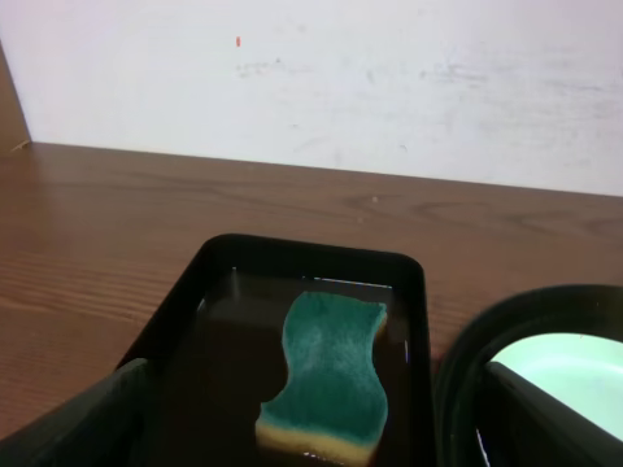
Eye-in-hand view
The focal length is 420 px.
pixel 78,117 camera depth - 63 cm
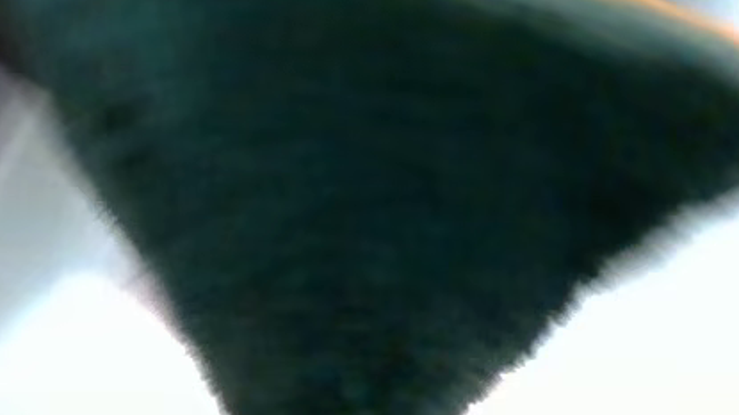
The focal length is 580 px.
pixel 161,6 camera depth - 7 cm
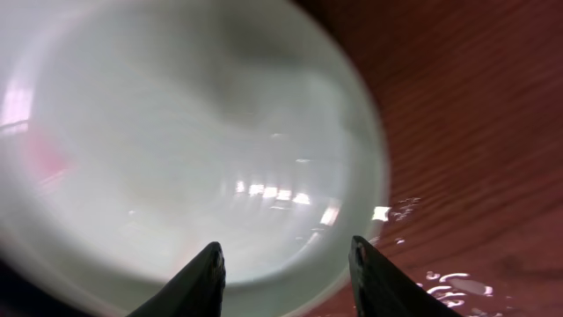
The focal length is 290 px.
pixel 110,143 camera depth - 15 cm
